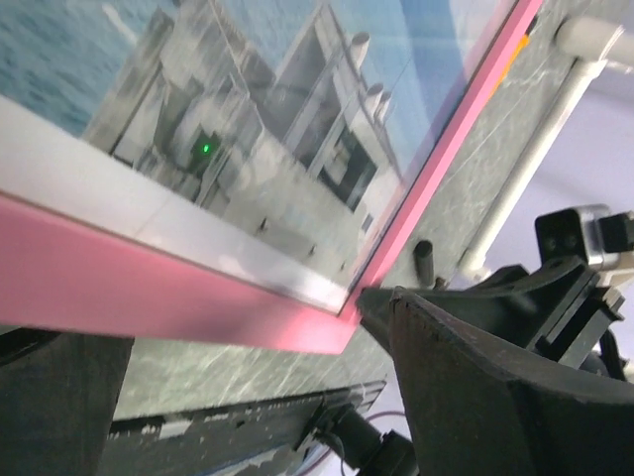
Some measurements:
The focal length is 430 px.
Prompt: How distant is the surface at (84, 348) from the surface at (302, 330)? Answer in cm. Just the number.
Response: 10.2

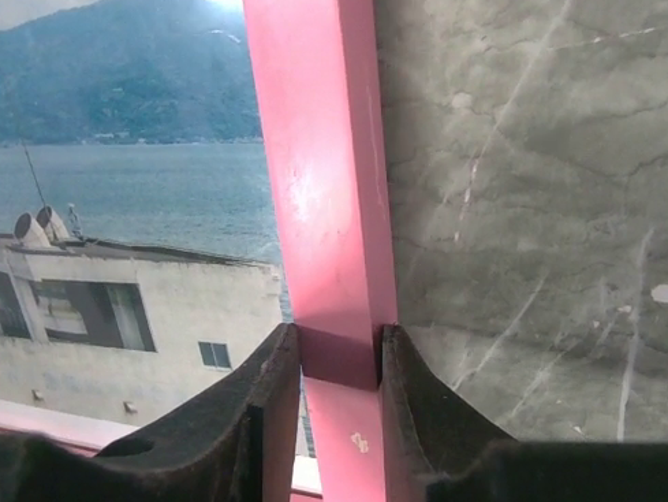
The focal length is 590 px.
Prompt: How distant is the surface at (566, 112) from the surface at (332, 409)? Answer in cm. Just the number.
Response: 9.1

